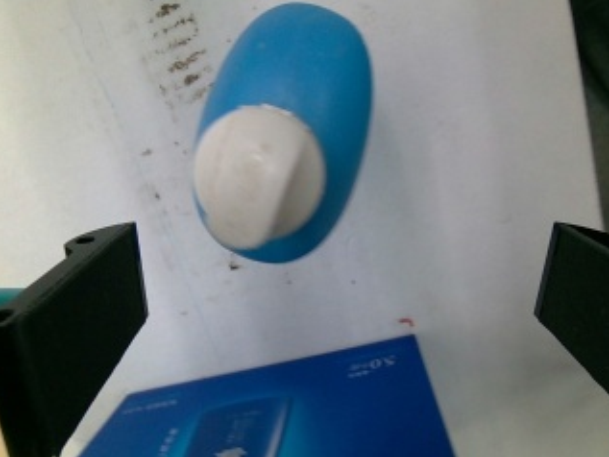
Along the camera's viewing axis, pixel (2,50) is 28.8 cm out.
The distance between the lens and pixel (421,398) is 24.5 cm.
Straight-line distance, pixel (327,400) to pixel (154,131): 21.9 cm.
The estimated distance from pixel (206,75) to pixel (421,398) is 24.8 cm.
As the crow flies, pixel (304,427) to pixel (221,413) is 6.8 cm.
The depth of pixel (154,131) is 29.4 cm.
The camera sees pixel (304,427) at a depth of 25.1 cm.
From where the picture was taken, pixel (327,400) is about 26.8 cm away.
